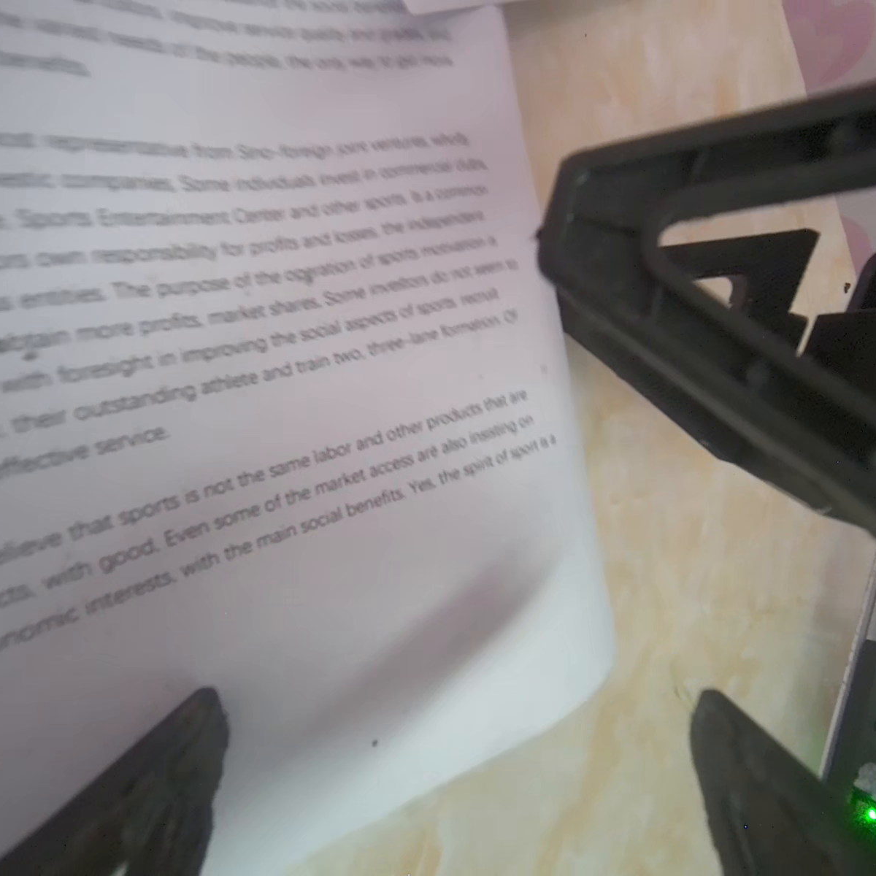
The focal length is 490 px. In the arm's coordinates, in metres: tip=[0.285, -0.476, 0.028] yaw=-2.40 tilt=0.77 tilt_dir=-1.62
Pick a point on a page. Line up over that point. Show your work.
Page: at (175, 433)
Going straight down, the gripper lands at: (383, 672)
Offset right in the image ≈ -0.045 m
Offset up in the image ≈ 0.052 m
Image right, in the arm's axes = (cos(yaw), sin(yaw)) = (cos(-2.40), sin(-2.40)) = (-0.737, -0.675)
Image up, in the arm's axes = (-sin(yaw), cos(yaw)) = (0.675, -0.737)
Move = offset right × image right + offset up × image up = -0.045 × (-0.737, -0.675) + 0.052 × (0.675, -0.737) = (0.068, -0.008) m
New position = tip + move = (0.285, -0.476) + (0.068, -0.008) = (0.353, -0.484) m
Distance to move = √(0.068² + (-0.008)²) = 0.068 m
Lined up already (within 0.02 m)? 0.068 ≥ 0.02, so no
